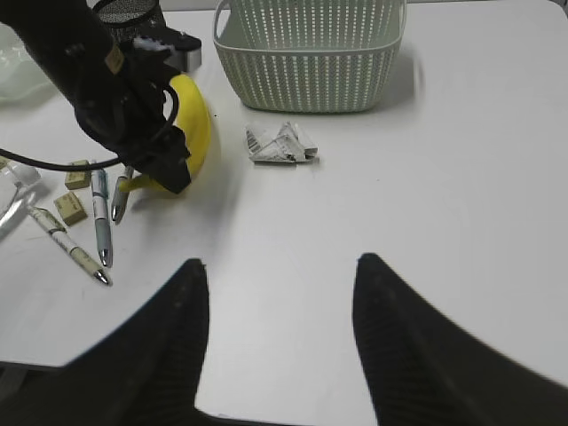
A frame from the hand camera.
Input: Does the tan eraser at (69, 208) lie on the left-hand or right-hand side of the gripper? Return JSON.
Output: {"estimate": "left"}
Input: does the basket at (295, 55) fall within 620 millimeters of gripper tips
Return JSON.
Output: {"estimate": true}
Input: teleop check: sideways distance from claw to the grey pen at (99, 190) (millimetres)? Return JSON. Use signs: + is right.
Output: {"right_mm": -184}
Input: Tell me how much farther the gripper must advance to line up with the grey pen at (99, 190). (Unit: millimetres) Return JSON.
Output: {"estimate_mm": 323}
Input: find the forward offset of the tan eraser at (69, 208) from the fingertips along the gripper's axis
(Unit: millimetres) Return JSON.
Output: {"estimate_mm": 304}
